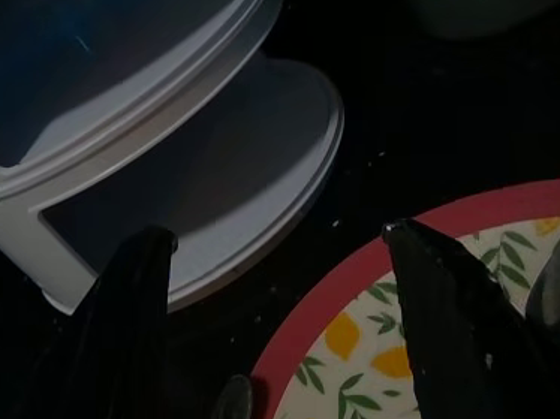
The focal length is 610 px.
Input: What's the distance to pixel (276, 3) from the camera position? Answer in cm. Roughly is fine. Just the number.
Output: 31
Input: Is pixel (228, 289) nearer to the point the photo was taken from than pixel (20, 181)? Return a boolean.
Output: False
Input: Pixel (53, 274) is how far from the camera? Answer in cm. Roughly is fine. Just the number.
Output: 32
Input: How far is pixel (439, 238) located from pixel (20, 181)? Answer in cm. Roughly is fine. Just the number.
Output: 23
Input: the depth at pixel (424, 9)? Answer in cm. Roughly is fine. Just the number.
Output: 39
Input: For this image, determine the depth of pixel (439, 238). Answer in cm. Roughly is fine. Just the number.
Output: 9
